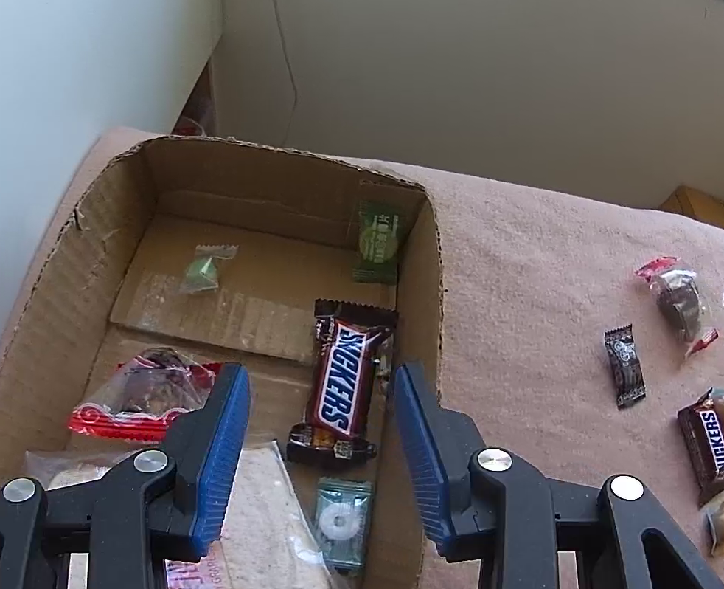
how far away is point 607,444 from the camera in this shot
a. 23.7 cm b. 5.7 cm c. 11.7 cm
a.
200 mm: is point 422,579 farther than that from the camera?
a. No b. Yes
a.
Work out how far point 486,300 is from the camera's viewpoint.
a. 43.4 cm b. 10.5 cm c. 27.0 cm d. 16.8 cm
c.
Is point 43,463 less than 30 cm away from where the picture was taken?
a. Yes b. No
a.
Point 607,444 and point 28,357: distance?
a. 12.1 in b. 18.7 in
a.
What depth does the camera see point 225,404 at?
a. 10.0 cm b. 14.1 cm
a.
